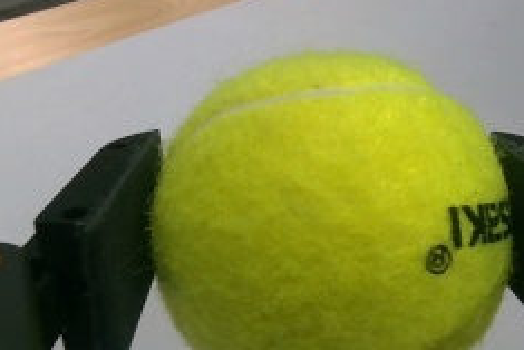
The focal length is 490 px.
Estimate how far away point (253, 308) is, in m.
0.08
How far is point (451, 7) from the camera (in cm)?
47.6
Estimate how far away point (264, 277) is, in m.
0.08
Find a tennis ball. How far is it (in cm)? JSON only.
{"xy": [333, 241], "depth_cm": 7.5}
